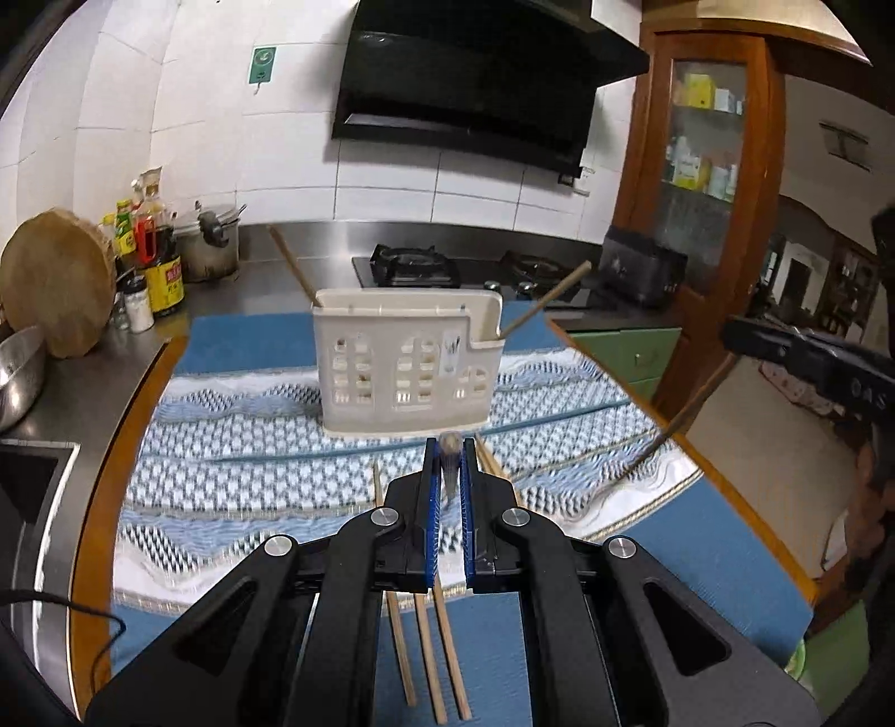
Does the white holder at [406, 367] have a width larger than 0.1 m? Yep
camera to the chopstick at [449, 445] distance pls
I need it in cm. 11.7 cm
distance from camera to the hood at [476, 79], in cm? 80.6 cm
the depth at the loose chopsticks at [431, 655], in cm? 17.8 cm
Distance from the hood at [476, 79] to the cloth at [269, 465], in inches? 44.7 in
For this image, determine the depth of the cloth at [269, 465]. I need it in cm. 30.3 cm
